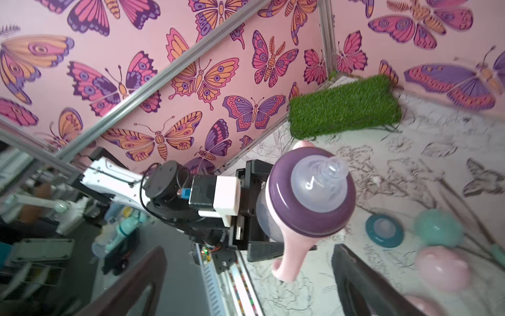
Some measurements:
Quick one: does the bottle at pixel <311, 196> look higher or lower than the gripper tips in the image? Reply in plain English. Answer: In the image, the bottle at pixel <311, 196> appears higher than the gripper tips.
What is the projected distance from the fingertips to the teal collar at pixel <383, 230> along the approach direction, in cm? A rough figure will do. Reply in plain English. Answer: Along where the gripper points, the separation between its tips and the teal collar at pixel <383, 230> is 22 centimetres.
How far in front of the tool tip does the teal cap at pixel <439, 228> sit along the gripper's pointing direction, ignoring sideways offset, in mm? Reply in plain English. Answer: Looking down the gripper's axis, the fingertips are behind the teal cap at pixel <439, 228> by 185 millimetres.
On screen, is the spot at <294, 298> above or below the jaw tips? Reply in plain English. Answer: In the camera image, the spot at <294, 298> is below the jaw tips.
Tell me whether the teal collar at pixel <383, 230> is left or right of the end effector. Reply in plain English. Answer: Compared with the jaws, the teal collar at pixel <383, 230> is off to the right.
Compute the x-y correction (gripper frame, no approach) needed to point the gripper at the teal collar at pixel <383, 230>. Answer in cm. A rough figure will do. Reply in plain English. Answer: The in-plane displacement from the gripper axis to the teal collar at pixel <383, 230> amounts to 29 centimetres to the right and 22 centimetres down.
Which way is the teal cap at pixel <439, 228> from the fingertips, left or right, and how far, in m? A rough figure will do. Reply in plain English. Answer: Measured sideways from the fingers, the position of the teal cap at pixel <439, 228> is 0.36 metres to the right.
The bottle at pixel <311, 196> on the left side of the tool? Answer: no
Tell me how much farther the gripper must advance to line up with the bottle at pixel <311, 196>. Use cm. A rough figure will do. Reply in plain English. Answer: The along-axis distance from the fingertips to the bottle at pixel <311, 196> works out to 3 centimetres.
